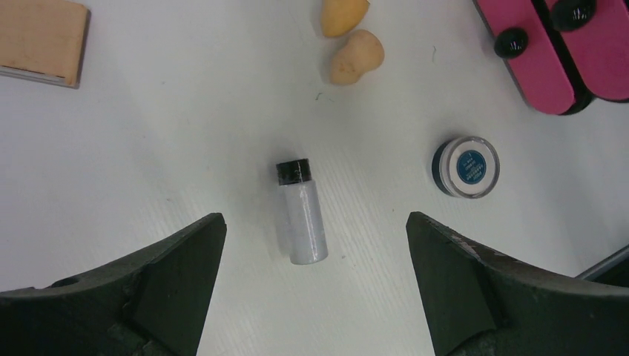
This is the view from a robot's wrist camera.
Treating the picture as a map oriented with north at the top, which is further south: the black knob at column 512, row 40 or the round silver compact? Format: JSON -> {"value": "the round silver compact"}
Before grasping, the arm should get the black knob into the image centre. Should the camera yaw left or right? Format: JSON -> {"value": "right"}
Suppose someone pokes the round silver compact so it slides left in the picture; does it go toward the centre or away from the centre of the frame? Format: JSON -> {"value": "toward the centre"}
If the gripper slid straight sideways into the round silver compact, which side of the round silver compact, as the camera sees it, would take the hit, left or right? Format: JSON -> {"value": "left"}
